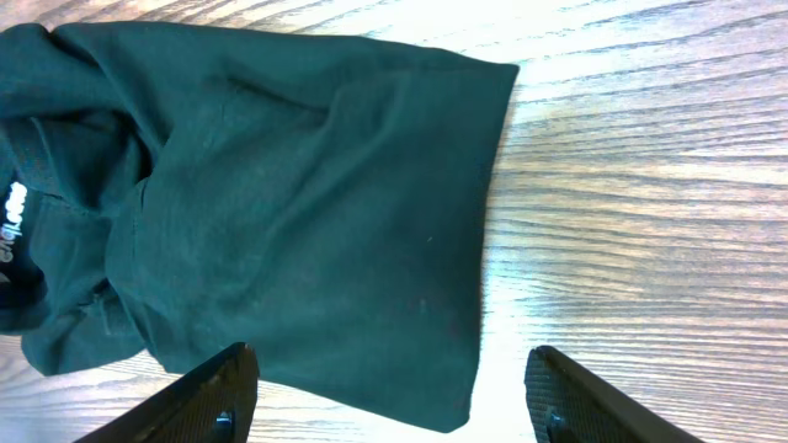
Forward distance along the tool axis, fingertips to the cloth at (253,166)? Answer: 127 millimetres.
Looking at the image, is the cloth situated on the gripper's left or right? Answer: Left.
